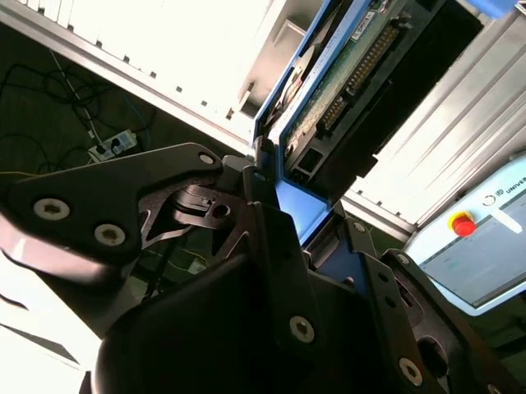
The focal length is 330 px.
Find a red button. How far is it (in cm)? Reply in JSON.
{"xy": [464, 226], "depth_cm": 47.4}
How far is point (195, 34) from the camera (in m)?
0.42
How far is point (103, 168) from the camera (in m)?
0.08
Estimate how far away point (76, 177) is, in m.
0.08
